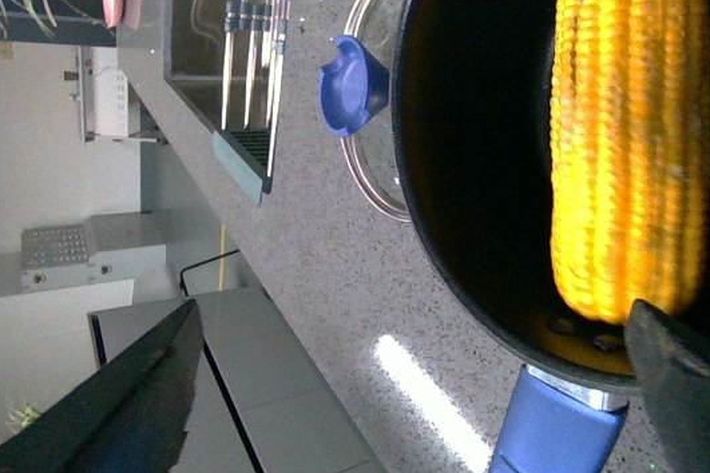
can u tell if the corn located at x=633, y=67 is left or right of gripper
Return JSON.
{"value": "right"}
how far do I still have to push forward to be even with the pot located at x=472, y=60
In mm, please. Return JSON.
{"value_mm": 149}
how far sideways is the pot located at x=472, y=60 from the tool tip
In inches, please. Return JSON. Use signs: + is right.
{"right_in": 1.6}
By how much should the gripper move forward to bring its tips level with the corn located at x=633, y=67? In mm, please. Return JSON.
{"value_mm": 87}
